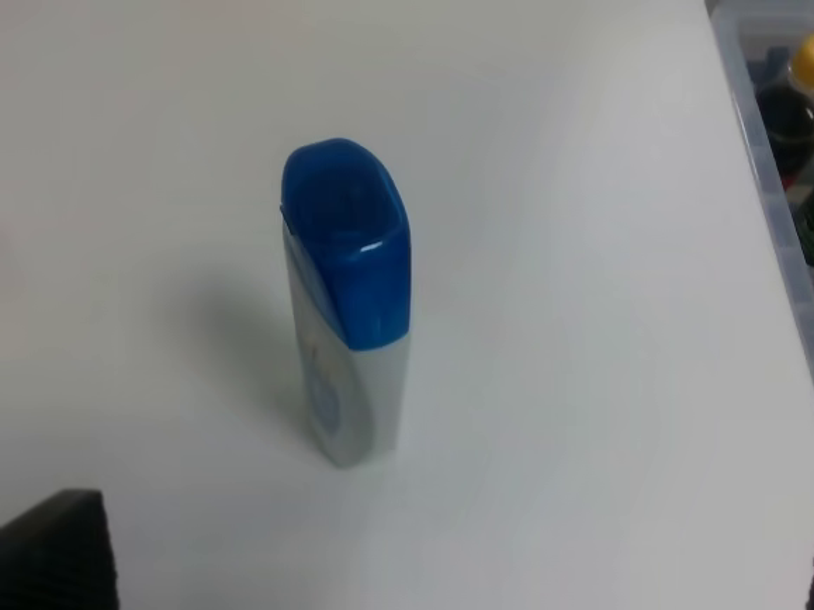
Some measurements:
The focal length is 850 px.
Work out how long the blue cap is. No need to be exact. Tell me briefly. The physical length of the blue cap comes to roughly 0.06 metres.
